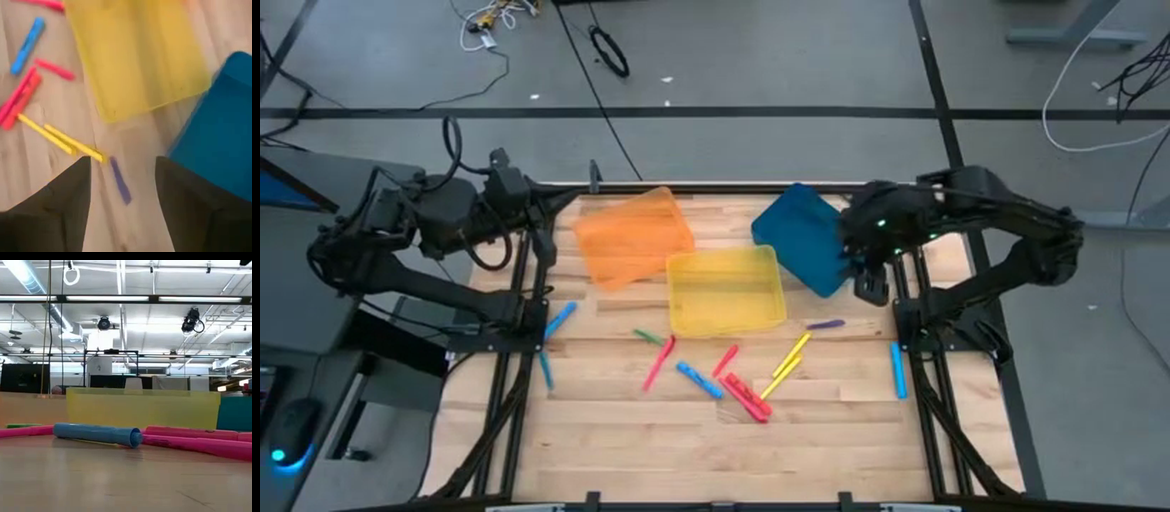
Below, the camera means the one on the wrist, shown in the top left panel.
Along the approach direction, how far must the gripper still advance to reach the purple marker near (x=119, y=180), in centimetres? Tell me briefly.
About 26cm.
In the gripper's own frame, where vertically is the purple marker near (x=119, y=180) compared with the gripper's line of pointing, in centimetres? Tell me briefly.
18cm down in the tool frame.
